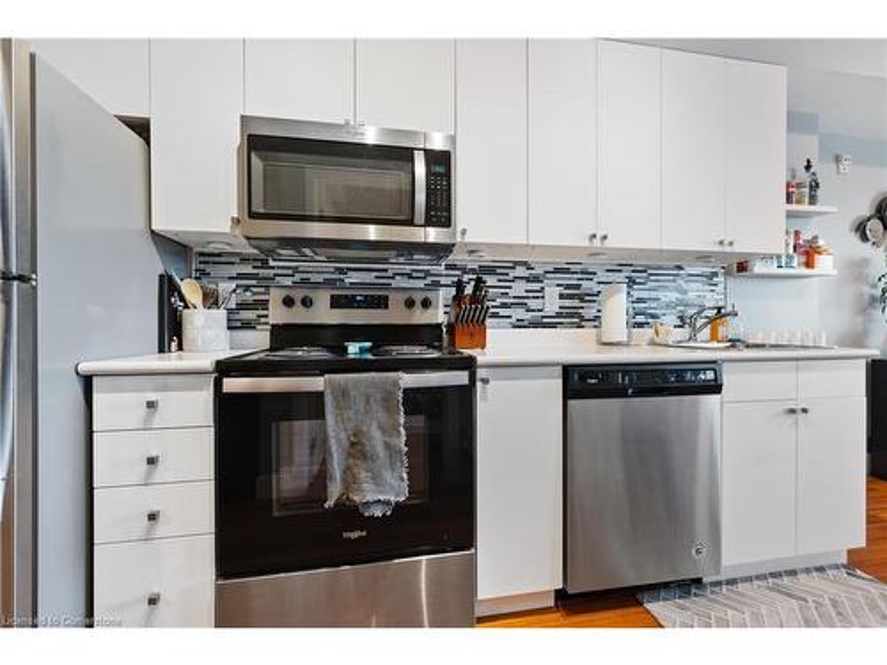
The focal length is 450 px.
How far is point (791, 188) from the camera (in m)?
2.46
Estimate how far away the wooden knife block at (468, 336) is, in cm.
193.9
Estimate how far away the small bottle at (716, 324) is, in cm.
233.2
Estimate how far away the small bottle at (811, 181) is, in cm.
252.0
